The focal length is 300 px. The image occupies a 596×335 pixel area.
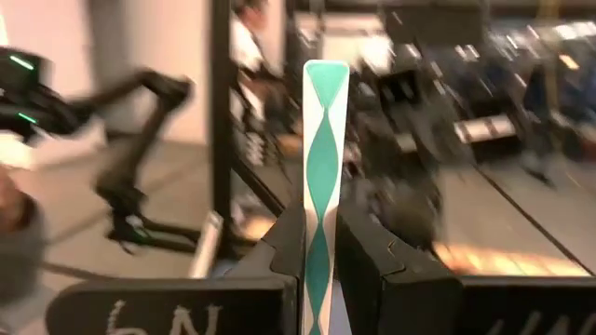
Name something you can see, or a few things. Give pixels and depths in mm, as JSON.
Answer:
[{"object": "handle", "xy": [319, 236], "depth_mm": 95}, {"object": "slim silvery utensil", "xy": [324, 140], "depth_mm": 92}]

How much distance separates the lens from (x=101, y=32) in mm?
3497

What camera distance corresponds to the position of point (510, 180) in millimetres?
3891

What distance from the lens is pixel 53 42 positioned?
3.05 meters

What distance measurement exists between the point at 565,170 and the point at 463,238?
2712 millimetres

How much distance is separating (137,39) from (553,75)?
16.915ft

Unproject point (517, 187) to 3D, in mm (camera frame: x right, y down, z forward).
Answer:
(2669, 276, 3638)

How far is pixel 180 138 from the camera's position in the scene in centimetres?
424.0

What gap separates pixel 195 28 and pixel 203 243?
372.9cm

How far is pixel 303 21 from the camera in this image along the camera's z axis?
322.8 cm

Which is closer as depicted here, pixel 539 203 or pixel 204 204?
pixel 204 204

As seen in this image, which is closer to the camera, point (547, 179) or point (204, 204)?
point (204, 204)

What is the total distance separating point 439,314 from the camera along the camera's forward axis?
45mm

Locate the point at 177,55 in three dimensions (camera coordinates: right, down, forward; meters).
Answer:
(-1.489, -1.364, 3.767)

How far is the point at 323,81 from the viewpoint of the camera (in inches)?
3.42

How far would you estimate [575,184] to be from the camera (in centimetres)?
376.6

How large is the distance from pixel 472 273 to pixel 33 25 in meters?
3.98

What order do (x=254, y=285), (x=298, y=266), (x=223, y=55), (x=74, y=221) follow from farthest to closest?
(x=74, y=221) > (x=223, y=55) > (x=298, y=266) > (x=254, y=285)
